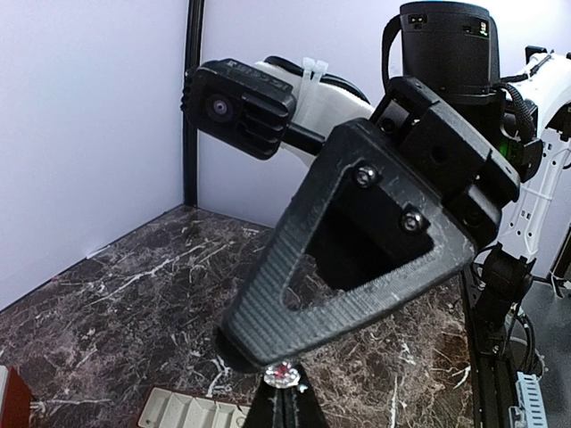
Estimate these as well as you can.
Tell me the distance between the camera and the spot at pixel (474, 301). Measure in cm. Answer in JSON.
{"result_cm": 48.1}
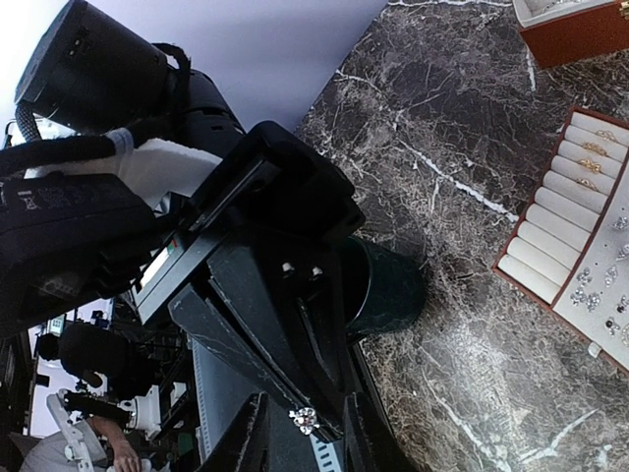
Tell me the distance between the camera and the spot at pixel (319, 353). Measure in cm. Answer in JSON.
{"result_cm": 12.8}
